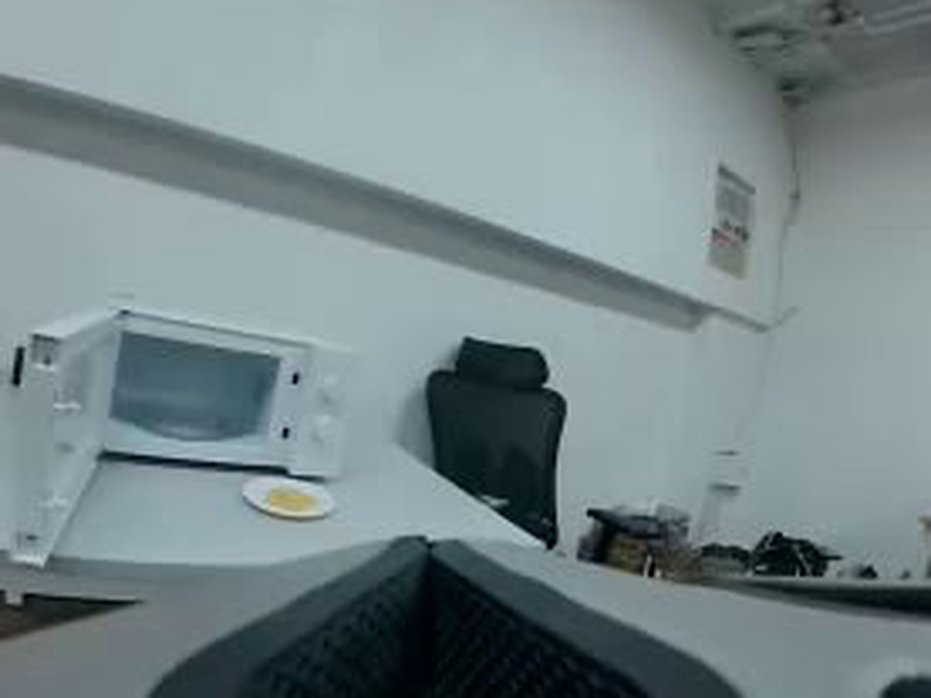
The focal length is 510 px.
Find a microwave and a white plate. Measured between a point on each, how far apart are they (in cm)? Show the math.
Microwave: at (166, 413), depth ≈ 94.6 cm
White plate: at (264, 490), depth ≈ 78.8 cm
Difference across the image ≈ 27.1 cm
Depth difference = 94.6 - 78.8 = 15.8 cm
Distance = sqrt(difference across the image^2 + depth difference^2) = sqrt(27.1^2 + 15.8^2) = 31.4 cm
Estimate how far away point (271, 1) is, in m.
1.32
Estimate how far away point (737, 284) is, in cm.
262.3
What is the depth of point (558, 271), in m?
2.10
